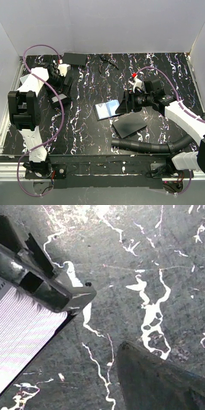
Q1. How far does point 1,373 lie from the point of view of this shot? (in cm)
A1. 16.0 centimetres

Q2. How far does point 126,359 lie from the point of view of this shot? (in cm)
A2. 14.2 centimetres

Q3. How far does point 80,227 lie from the point of view of this shot? (in cm)
A3. 19.9 centimetres

Q4. How far does point 144,331 lie from the point of view of this shot? (in cm)
A4. 25.6 centimetres

